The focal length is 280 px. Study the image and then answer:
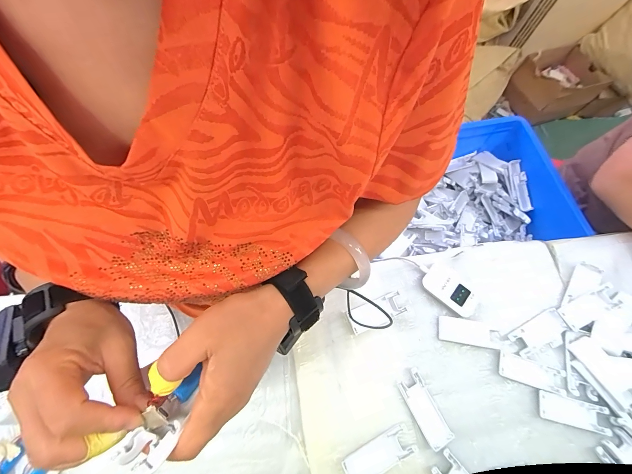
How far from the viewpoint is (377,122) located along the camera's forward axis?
0.511 ft

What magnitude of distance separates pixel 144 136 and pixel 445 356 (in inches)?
20.27

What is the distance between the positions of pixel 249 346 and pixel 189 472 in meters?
0.342

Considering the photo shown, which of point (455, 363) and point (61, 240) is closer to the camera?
point (61, 240)

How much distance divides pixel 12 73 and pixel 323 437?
1.618ft

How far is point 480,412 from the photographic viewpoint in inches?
17.70

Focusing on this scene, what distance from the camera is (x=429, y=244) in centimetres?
70.3

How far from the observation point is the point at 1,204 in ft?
0.592

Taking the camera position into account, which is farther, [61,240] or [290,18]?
[61,240]

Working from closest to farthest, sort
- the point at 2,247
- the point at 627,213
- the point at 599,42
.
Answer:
the point at 2,247 < the point at 627,213 < the point at 599,42

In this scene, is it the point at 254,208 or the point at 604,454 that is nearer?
the point at 254,208

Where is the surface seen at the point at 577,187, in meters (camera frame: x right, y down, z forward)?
(0.698, -0.131, 0.759)

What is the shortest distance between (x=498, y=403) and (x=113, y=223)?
1.892 feet

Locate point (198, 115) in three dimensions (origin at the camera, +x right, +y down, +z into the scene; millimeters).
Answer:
(-57, -59, 138)

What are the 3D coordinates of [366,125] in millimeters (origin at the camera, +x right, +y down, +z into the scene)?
(28, -61, 155)

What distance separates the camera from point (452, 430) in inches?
16.91

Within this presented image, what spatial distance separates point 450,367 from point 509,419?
11.3 cm

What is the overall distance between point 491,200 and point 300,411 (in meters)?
0.726

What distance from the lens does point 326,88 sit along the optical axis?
13.9 centimetres

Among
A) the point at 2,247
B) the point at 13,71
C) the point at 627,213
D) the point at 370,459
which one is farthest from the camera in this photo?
the point at 627,213

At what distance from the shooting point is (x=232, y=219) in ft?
0.661

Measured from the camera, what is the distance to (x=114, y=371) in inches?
8.23

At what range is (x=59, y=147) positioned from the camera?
15.1 centimetres
